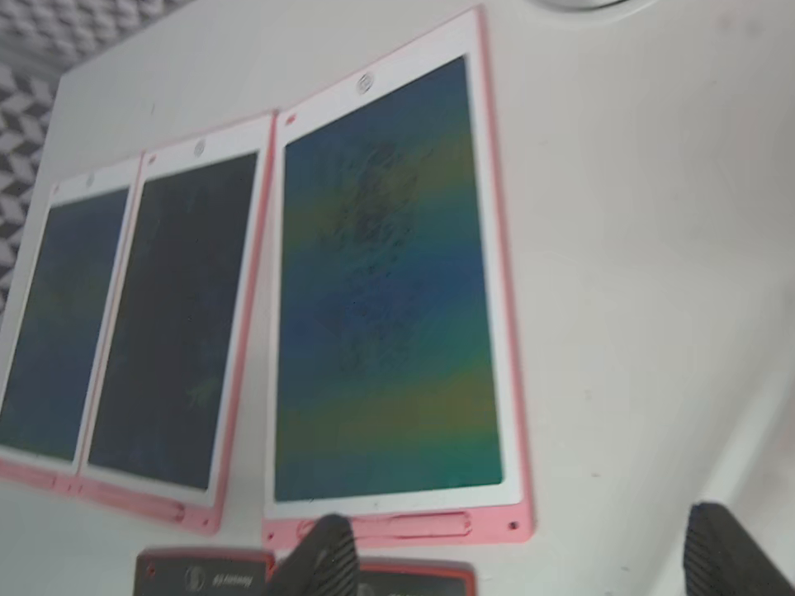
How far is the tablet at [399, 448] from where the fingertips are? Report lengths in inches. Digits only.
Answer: 8
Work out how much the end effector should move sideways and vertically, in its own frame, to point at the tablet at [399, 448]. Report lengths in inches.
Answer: left by 1 and down by 5
